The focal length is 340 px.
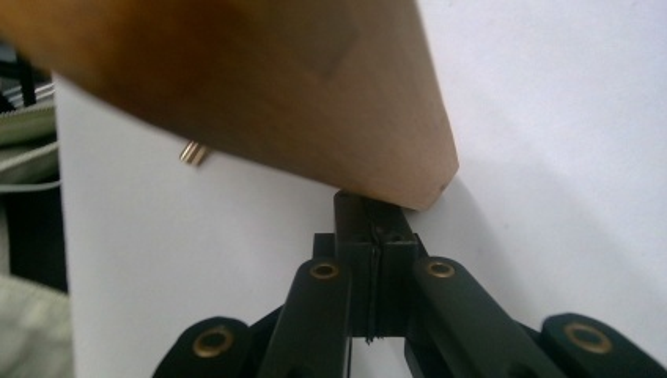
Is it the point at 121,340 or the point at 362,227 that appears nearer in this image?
the point at 362,227

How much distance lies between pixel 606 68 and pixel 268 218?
0.517 ft

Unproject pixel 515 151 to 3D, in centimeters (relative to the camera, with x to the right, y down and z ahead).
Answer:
(7.2, -1.4, 13.4)

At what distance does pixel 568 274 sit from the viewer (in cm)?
11.4

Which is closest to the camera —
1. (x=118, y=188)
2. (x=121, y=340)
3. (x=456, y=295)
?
(x=456, y=295)

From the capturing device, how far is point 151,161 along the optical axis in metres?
0.146

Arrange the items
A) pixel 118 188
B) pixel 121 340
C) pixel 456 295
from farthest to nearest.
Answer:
pixel 118 188
pixel 121 340
pixel 456 295

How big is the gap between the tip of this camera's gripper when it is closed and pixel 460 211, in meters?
0.041

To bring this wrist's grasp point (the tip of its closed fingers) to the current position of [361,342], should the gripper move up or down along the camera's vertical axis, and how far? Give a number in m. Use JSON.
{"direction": "down", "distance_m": 0.043}

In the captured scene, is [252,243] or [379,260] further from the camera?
[252,243]

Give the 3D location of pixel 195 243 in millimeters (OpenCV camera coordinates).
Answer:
(-52, 21, 129)

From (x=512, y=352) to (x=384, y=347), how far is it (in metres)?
0.067

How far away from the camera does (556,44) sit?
155mm

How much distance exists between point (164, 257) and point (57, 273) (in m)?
0.088

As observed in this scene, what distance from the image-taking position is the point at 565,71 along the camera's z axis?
0.148m

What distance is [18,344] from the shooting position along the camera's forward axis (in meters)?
0.146

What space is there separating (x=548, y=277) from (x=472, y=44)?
0.352ft

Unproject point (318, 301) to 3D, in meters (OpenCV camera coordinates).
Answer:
(-0.003, 0.020, 0.061)

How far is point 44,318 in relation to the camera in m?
0.152

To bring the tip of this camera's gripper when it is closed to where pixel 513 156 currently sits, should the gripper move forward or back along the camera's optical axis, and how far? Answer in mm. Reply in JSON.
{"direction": "forward", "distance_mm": 21}

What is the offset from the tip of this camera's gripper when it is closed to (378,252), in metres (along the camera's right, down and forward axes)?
(0.001, 0.007, -0.038)

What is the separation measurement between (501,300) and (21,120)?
29.0cm

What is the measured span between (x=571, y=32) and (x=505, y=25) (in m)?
0.029

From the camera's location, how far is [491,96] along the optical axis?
5.75 inches

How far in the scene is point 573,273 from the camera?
0.114 m

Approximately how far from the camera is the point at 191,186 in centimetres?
14.0

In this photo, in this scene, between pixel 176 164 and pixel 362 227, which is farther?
pixel 176 164
